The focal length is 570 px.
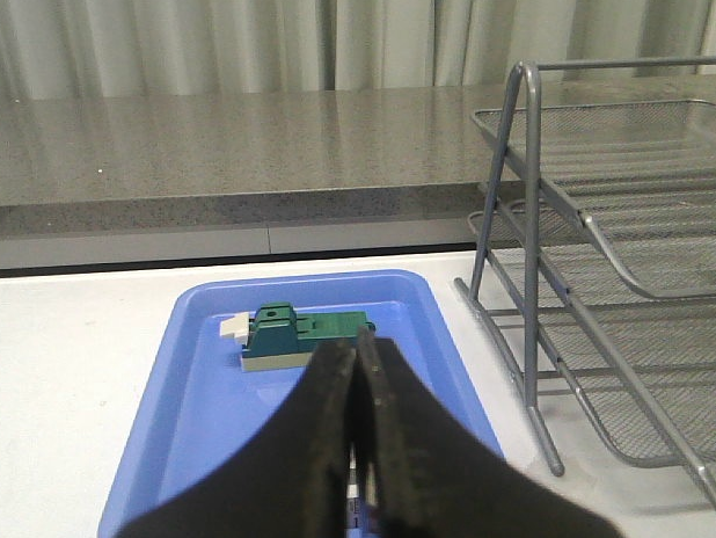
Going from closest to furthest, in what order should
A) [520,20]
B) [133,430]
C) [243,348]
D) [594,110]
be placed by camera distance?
[133,430]
[243,348]
[594,110]
[520,20]

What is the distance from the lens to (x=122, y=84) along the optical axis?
45.57 inches

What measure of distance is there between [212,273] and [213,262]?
2.9cm

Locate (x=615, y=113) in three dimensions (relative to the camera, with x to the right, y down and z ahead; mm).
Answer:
(278, -168, 613)

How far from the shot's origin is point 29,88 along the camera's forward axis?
1143 millimetres

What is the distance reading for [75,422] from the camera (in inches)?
18.82

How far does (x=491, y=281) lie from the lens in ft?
2.14

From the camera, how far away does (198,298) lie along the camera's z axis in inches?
23.45

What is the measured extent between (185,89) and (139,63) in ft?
0.40

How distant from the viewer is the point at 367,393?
0.324 feet

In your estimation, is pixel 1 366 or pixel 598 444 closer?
pixel 598 444

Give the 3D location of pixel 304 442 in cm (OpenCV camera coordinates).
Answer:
(-0.7, 2.4, 7.9)

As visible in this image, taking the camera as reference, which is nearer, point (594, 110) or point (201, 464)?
point (201, 464)

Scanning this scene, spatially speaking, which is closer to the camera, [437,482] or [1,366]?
[437,482]

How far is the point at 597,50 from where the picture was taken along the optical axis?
1.23 meters

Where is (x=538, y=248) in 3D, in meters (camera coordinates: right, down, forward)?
(0.134, -0.015, 0.425)

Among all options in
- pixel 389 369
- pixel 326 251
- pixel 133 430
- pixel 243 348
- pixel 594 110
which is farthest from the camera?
pixel 326 251

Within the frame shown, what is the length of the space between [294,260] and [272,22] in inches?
24.76

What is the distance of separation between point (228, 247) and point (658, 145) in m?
0.50

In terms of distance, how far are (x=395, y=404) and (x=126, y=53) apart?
124.2 centimetres

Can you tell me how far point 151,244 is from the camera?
2.295 ft

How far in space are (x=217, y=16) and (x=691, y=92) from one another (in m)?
0.92

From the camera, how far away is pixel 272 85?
3.874 ft
